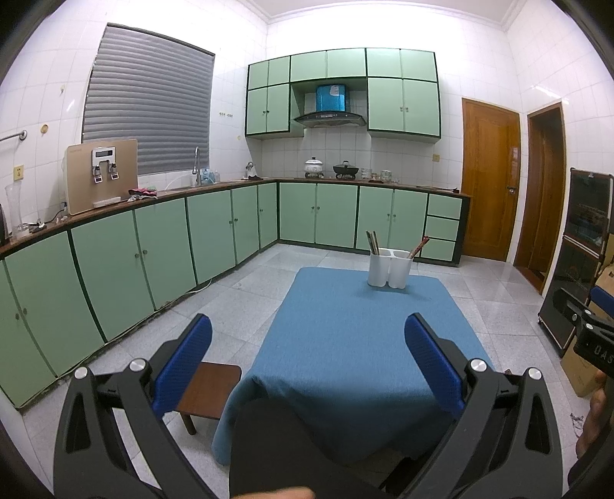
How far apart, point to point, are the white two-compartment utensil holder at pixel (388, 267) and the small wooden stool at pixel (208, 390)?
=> 0.76 metres
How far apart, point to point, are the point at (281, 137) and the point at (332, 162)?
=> 0.79 metres
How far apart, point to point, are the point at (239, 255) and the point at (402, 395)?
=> 1.96 metres
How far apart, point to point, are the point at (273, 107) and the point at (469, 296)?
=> 2.91 metres
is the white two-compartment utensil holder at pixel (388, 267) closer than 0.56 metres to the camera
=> No
